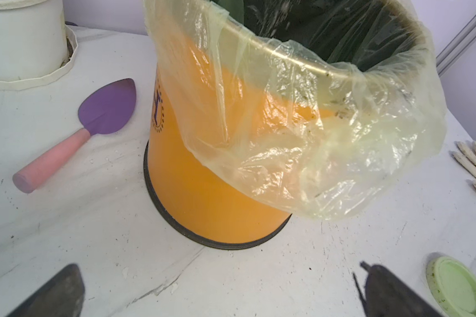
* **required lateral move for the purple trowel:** left
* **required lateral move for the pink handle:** left
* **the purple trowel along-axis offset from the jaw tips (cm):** 32
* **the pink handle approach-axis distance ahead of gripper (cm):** 21
